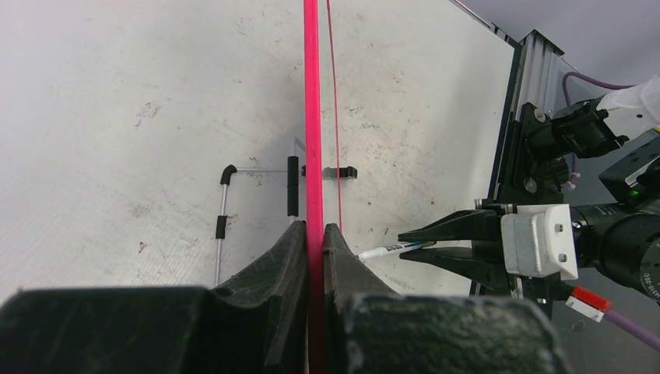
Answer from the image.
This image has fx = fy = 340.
distance the point at (429, 356) and the point at (286, 254)
I need it in millimetres. -> 75 mm
Quick one: depth of the point at (429, 356)? I need it in millimetres. -> 30 mm
I need the actual distance from the point at (353, 67) to the point at (542, 16), not the on-screen one. I need it in millimetres. -> 489 mm
